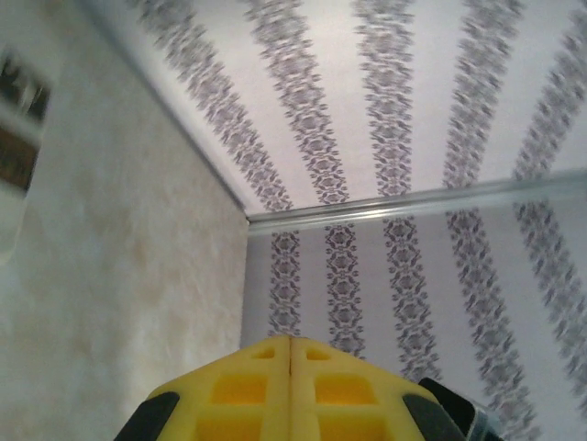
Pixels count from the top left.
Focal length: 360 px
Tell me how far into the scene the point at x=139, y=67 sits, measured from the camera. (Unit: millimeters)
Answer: 516 mm
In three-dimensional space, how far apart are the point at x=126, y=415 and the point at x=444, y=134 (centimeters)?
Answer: 65 cm
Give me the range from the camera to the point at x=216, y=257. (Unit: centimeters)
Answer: 67 cm
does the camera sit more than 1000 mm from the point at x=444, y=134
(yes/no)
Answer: No
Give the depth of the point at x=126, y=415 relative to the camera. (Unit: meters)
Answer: 0.40 m
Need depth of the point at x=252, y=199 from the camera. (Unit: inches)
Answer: 33 in
